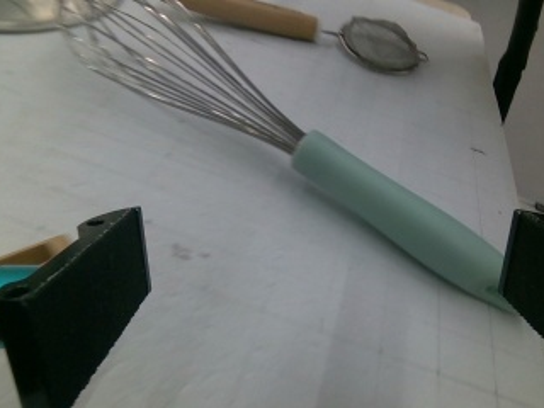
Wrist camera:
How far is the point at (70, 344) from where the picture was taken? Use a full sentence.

The point at (70, 344) has a depth from the camera of 2.6 in.

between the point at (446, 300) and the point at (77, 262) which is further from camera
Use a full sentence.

Of the pair the point at (446, 300) and the point at (77, 262), the one farther out is the point at (446, 300).

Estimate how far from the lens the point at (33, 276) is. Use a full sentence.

The camera depth at the point at (33, 276) is 2.4 in.

